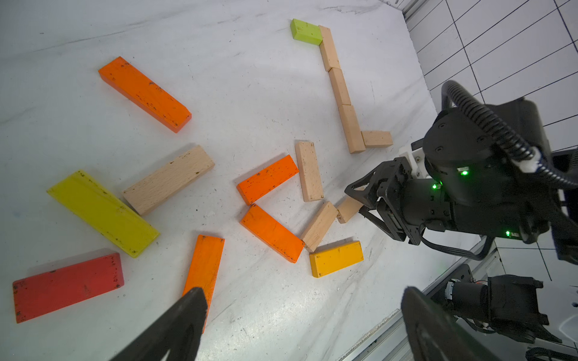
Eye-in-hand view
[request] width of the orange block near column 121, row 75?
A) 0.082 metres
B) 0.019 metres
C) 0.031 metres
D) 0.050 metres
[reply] C) 0.031 metres
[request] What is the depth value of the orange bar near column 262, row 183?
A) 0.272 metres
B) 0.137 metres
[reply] A) 0.272 metres
